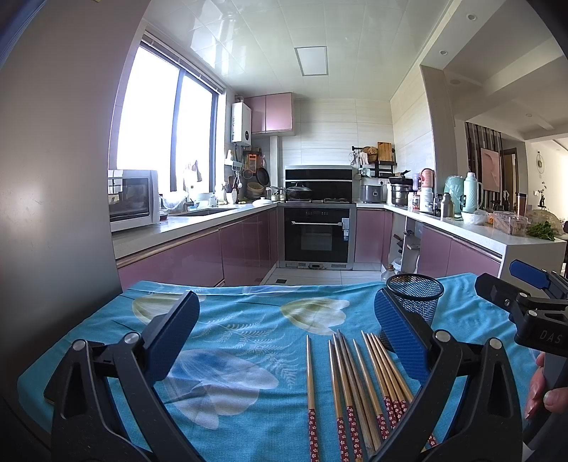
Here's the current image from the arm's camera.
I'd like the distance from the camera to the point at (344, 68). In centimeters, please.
183.9 centimeters

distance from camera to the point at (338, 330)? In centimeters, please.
32.5 centimeters

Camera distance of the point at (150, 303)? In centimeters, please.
37.8 centimeters

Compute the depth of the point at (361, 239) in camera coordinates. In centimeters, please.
242.7 centimeters

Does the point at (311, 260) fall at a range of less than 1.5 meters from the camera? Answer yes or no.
No

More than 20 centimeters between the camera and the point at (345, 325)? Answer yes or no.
Yes

